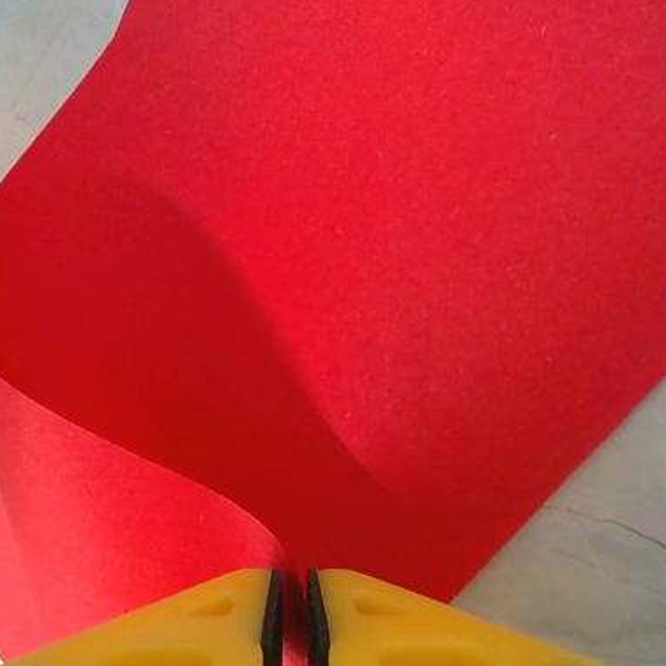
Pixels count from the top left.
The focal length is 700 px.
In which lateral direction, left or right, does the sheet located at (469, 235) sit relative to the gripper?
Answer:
Right.
